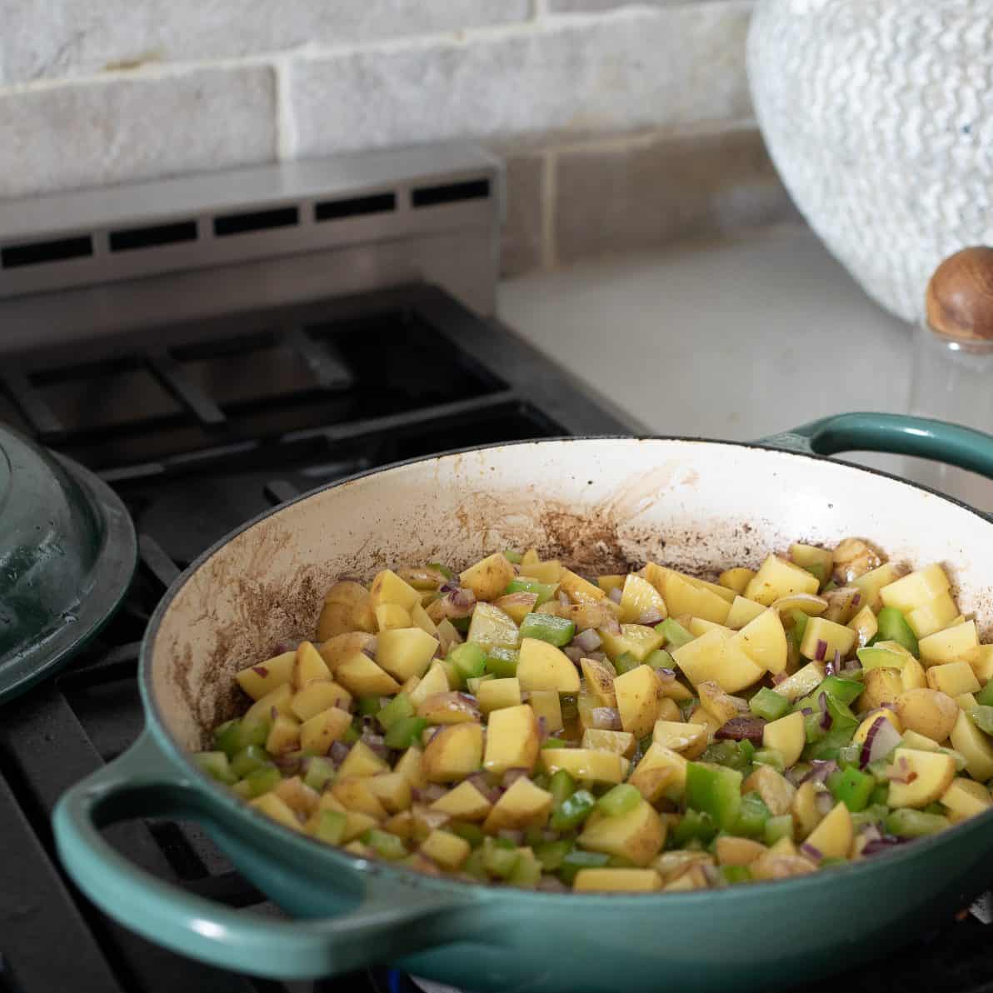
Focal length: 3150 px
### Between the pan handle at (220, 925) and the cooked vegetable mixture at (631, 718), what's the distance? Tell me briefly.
approx 171mm

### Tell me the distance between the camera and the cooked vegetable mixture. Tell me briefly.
Approximately 887mm.

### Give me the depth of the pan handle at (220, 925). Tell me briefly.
That's 749mm.

